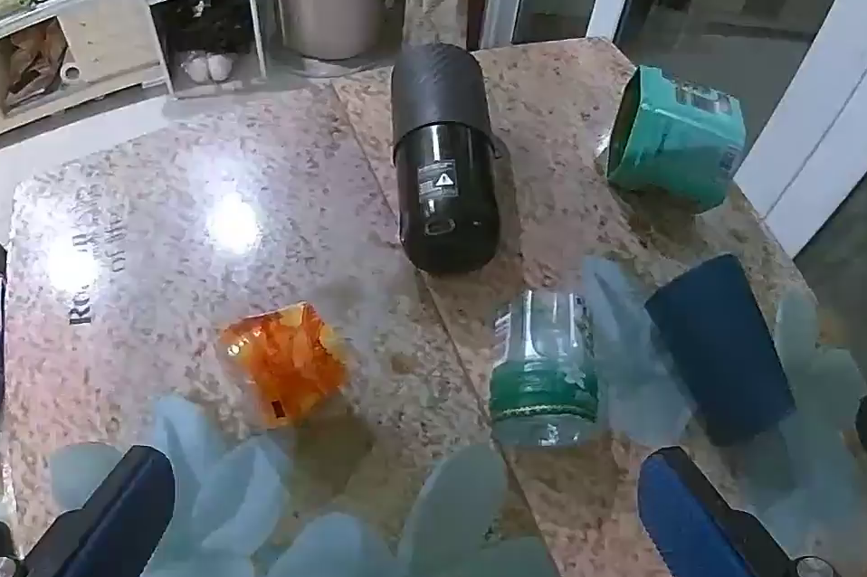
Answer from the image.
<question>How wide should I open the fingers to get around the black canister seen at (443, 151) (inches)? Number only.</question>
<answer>2.8</answer>
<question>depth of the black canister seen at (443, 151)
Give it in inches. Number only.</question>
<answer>14.5</answer>
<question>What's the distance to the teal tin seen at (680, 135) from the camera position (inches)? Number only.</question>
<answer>14.8</answer>
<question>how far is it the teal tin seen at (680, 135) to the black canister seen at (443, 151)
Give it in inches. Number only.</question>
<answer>7.2</answer>
